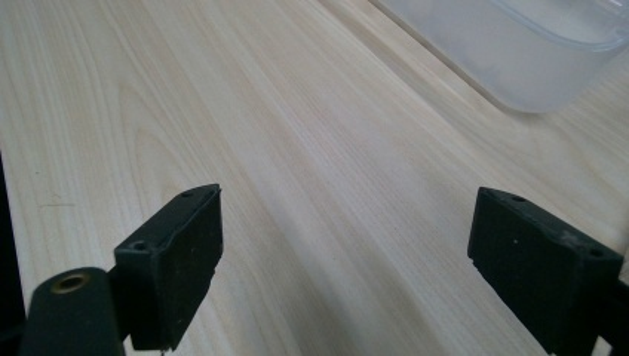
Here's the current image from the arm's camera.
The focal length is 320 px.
<question>The spot at pixel (358, 180) or the spot at pixel (370, 83), farther from camera? Return JSON.</question>
<answer>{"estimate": "spot at pixel (370, 83)"}</answer>
<question>Estimate the distance that separates the spot at pixel (528, 143) and the spot at pixel (358, 180). (Unit: millimeters) Return JSON.</question>
<answer>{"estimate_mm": 91}</answer>
<question>How long would a straight line from the spot at pixel (313, 306) to the spot at pixel (404, 298) be, in millimeters? Return JSON.</question>
<answer>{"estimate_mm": 37}</answer>
<question>Estimate how far from the lens the spot at pixel (528, 143) is. (Unit: millimeters) Return JSON.</question>
<answer>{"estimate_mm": 165}</answer>
